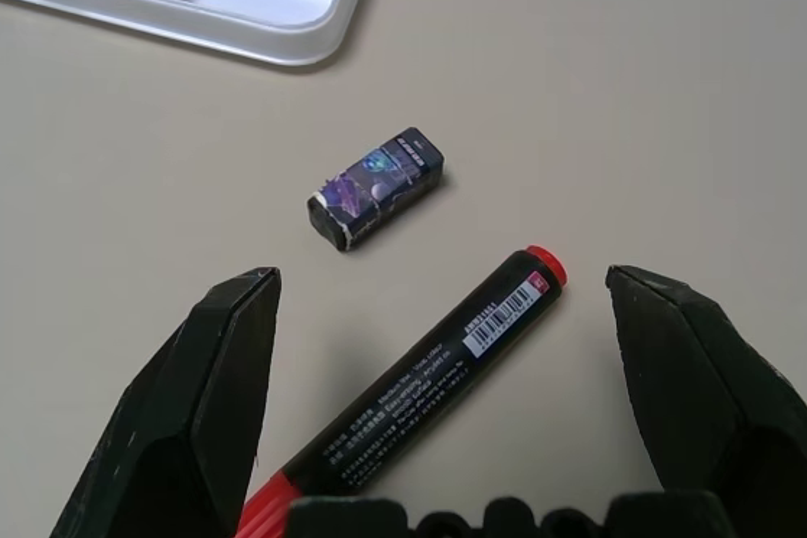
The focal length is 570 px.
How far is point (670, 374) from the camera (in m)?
0.095
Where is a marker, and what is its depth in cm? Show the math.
Location: (455, 355)
Edges: (351, 405), (398, 454)
Span in pixels = sqrt((398 - 351)^2 + (454 - 405)^2) = 68 px
Physical span: about 1.8 cm
Distance from the camera = focal length * physical span / span in pixels = 570 * 1.8 / 68 = 15.1 cm
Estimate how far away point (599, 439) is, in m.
0.156
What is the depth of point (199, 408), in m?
0.079
